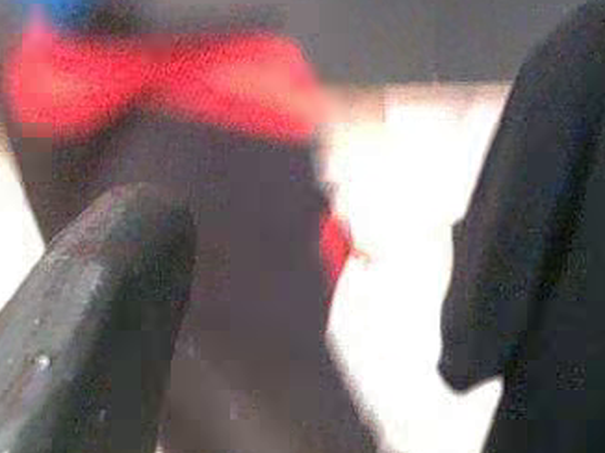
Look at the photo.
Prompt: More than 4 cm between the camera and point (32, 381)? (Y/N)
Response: Y

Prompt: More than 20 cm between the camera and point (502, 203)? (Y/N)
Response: Y

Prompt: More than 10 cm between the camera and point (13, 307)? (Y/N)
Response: N

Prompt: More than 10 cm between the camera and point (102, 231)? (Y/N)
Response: N

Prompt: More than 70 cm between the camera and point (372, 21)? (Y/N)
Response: Y

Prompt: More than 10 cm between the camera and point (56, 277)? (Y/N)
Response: N

